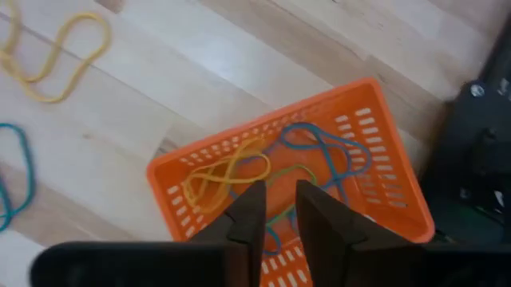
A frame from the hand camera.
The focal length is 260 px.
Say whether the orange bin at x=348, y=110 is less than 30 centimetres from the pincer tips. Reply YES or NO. YES
